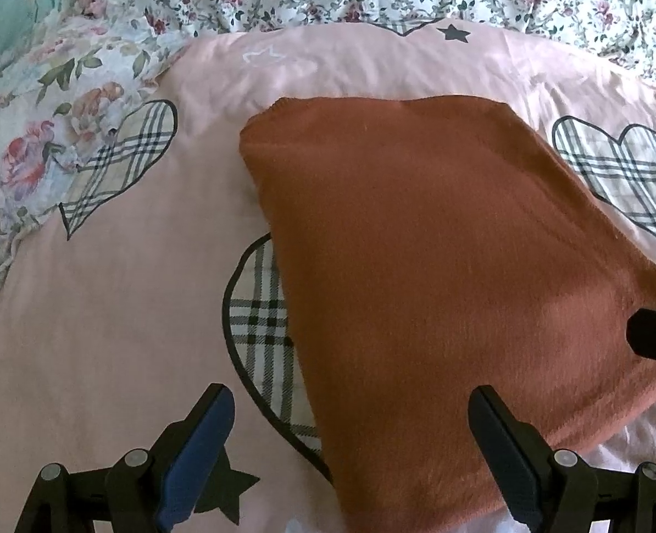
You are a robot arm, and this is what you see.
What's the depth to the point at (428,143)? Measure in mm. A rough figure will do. 251 millimeters.
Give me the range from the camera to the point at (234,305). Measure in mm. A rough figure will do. 231 millimeters.
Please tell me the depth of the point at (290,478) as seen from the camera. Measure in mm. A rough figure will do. 167 millimeters.
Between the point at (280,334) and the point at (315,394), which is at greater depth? The point at (280,334).
